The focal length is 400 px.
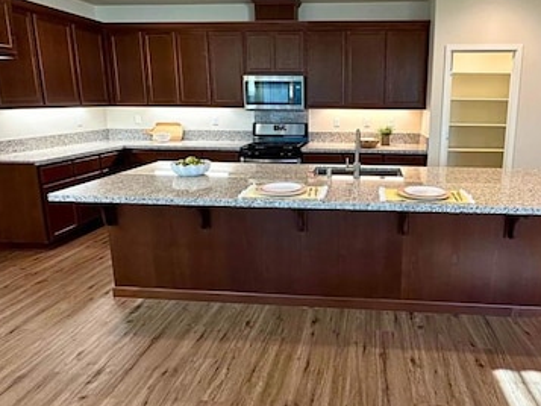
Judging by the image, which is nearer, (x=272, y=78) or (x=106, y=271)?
(x=106, y=271)

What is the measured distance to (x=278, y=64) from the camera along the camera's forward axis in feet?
16.5

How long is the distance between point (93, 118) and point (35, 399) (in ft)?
13.8

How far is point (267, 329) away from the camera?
2.69m

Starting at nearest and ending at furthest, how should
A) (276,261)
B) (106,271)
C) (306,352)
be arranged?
(306,352) < (276,261) < (106,271)

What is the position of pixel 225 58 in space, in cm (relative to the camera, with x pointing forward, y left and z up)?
(516, 54, 187)

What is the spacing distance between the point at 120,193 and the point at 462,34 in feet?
12.1

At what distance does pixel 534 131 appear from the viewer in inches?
156

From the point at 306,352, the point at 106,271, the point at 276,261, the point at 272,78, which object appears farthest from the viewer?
the point at 272,78

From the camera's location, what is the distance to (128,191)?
2.60 meters

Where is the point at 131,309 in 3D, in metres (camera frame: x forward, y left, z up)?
(3.13, 0.95, -0.75)

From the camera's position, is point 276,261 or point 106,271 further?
point 106,271

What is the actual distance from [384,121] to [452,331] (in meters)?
3.28

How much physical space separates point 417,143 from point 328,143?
1.20 m

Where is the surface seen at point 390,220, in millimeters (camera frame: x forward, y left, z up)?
(2585, -816, -113)

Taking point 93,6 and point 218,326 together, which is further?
point 93,6

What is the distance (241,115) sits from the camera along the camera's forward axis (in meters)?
5.59

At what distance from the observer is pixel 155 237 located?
3078 millimetres

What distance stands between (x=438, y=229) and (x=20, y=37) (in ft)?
14.1

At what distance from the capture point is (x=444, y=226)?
251cm

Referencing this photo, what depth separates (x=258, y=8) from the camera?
4.95m

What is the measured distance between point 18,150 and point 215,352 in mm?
3516

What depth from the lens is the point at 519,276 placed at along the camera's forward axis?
249cm
